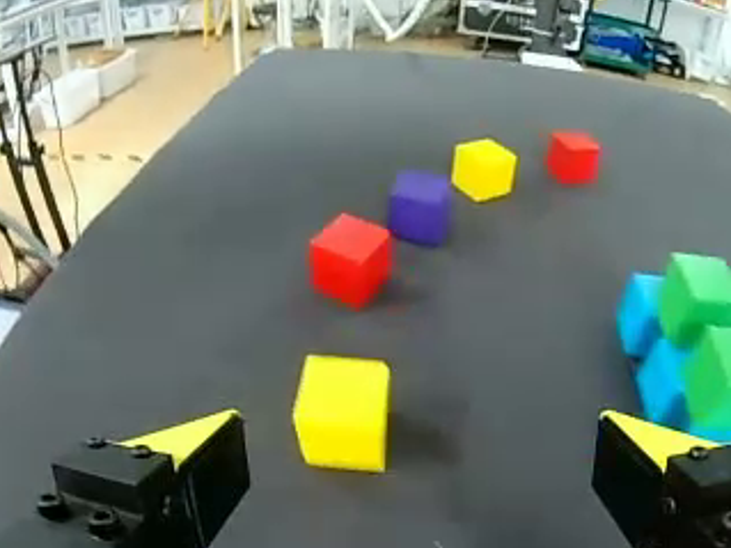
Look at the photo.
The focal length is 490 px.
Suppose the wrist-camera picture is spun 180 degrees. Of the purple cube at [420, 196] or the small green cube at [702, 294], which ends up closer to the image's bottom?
the purple cube
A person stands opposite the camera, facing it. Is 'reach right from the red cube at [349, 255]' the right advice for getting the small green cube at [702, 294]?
no
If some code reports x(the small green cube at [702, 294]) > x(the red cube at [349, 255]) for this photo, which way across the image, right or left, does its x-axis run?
right
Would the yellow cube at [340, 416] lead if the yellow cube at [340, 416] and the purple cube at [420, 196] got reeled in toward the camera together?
yes
